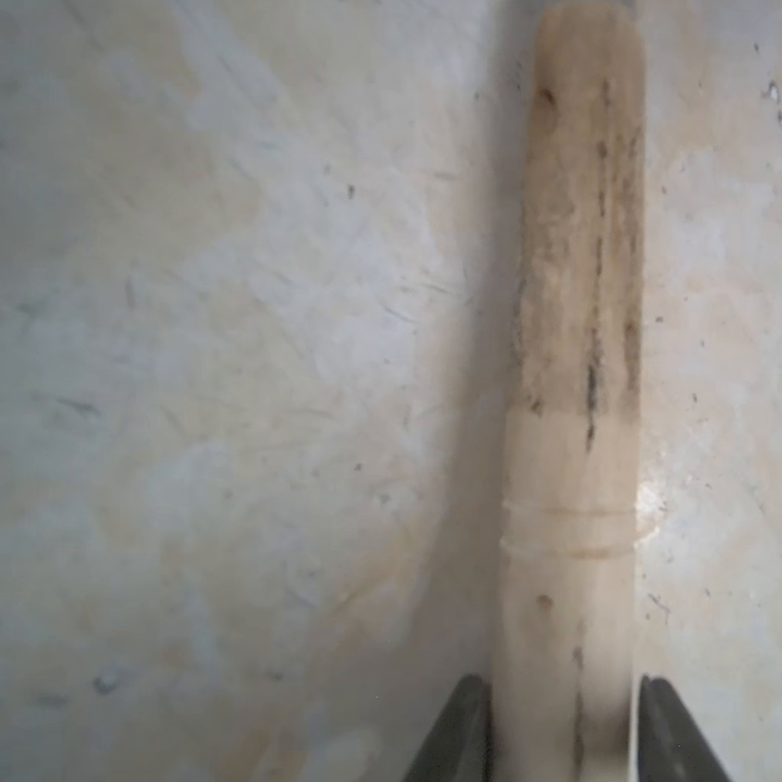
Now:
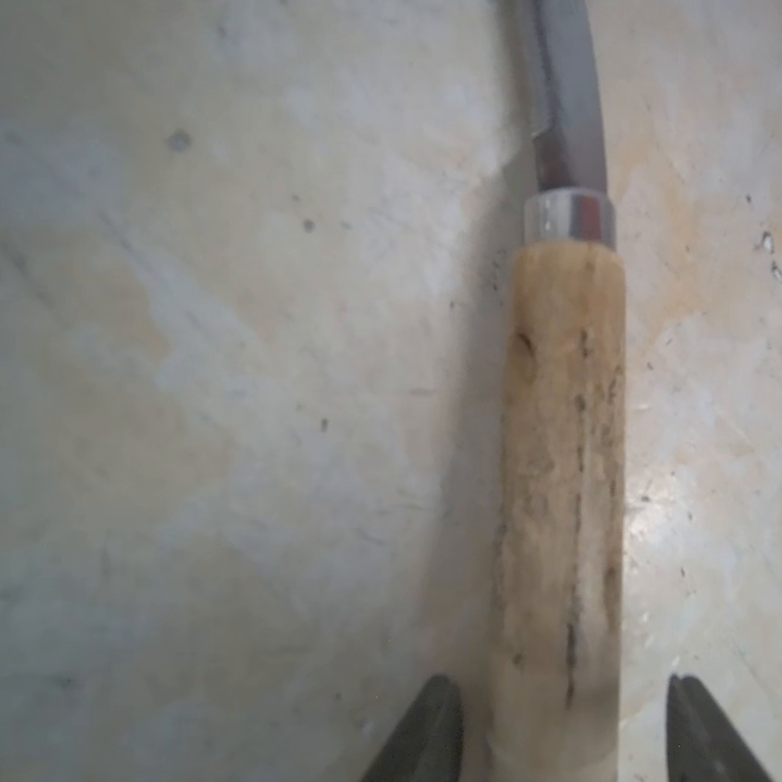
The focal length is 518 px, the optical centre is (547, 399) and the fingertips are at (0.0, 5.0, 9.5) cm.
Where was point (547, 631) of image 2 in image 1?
[567, 373]
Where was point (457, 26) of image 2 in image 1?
out of view
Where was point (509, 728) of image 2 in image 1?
[525, 478]
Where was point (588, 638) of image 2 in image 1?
[608, 384]
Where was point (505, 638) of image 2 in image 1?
[523, 390]
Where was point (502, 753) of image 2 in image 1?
[518, 507]
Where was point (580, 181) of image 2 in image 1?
out of view
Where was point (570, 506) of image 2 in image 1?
[591, 249]
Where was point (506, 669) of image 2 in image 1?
[523, 420]
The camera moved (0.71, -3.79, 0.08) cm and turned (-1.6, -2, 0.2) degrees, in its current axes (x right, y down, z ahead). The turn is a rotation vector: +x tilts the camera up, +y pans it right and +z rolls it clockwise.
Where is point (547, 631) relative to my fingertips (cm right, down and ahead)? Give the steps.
Same point in image 1: (567, 373)
Lens distortion: small
Corrected for the turn = (567, 373) rotated by (1.6, 2, -0.2) degrees = (585, 358)
Shift in y = 358 − 631 = -273 px
Pixels from centre = 358 − 399 = -41 px
Depth = (focal length × move down − pixels from centre × move ahead) ÷ shift = (518 × (-3.79) − (-41) × 0.08) ÷ (-273) = (-1963.22 − (-3.28)) ÷ (-273) = -1959.94 ÷ (-273) = 7.2 cm
Right of the camera ≈ 0.0 cm
Down from the camera ≈ 3.0 cm
From the fingertips = (right, down, depth) − fingertips = (0.0, 3.0, 7.2) − (0.0, 5.0, 9.5) = (0.0, -2.0, -2.3) cm
Between the fingers? no
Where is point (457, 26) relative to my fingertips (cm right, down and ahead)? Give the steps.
Same point in image 1: out of view, so can't triangulate
Depth ≈ 8.9 cm
Right of the camera ≈ -1.6 cm
Down from the camera ≈ -6.0 cm
From the fingertips = (right, down, depth) − fingertips = (-1.6, -6.0, 8.9) − (0.0, 5.0, 9.5) = (-1.6, -11.0, -0.6) cm
Between the fingers? no
